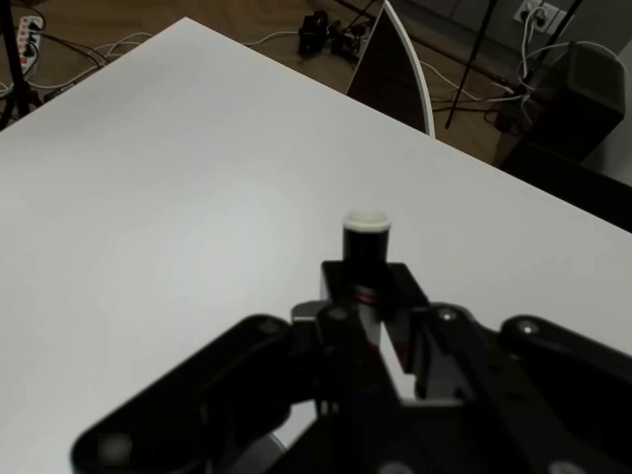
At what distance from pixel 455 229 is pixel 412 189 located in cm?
7.6

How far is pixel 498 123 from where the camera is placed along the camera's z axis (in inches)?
91.28

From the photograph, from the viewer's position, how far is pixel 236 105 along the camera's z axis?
2.166 feet

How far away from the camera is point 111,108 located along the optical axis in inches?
22.98

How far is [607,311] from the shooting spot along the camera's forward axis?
2.008ft

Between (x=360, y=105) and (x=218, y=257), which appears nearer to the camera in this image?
(x=218, y=257)

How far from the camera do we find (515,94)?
2428 mm

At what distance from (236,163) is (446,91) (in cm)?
199.4

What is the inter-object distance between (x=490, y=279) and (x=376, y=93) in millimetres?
1130

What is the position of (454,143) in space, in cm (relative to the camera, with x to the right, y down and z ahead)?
(59.0, -40.2, 212.3)

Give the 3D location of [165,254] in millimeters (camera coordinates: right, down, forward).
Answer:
(-151, 18, 474)

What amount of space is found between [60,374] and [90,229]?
0.15 meters

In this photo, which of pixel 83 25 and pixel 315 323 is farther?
pixel 83 25

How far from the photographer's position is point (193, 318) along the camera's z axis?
44.0 cm

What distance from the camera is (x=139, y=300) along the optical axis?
1.428 ft

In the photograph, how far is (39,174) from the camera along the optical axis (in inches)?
19.26

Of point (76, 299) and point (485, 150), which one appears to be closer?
point (76, 299)

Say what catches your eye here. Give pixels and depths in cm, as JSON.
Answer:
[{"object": "stand", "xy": [14, 56], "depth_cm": 93.6}]
